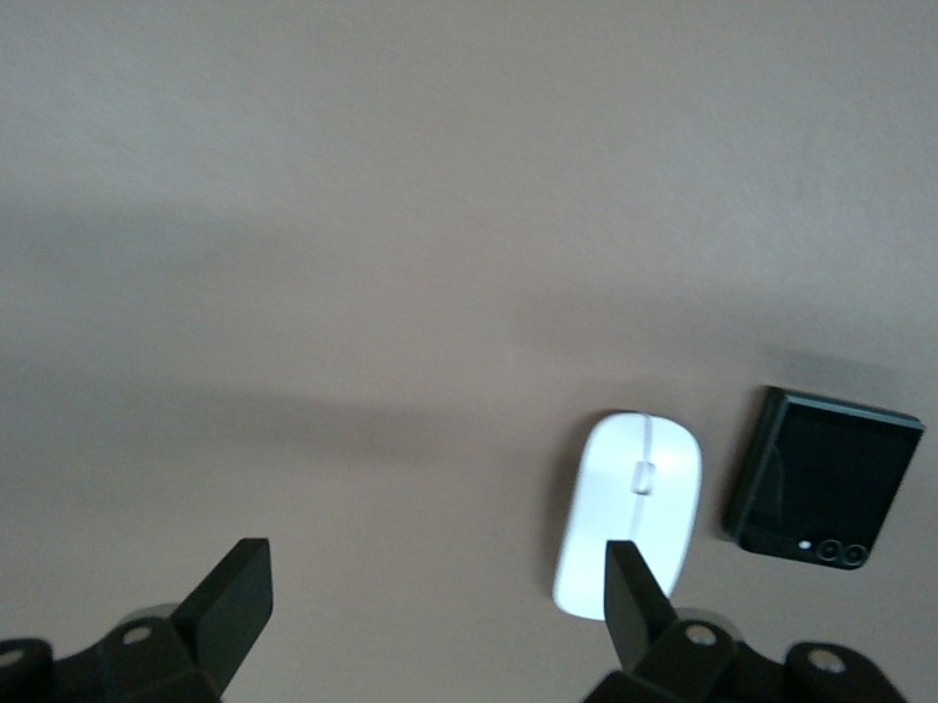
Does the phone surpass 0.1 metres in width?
no
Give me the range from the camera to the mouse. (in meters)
0.267
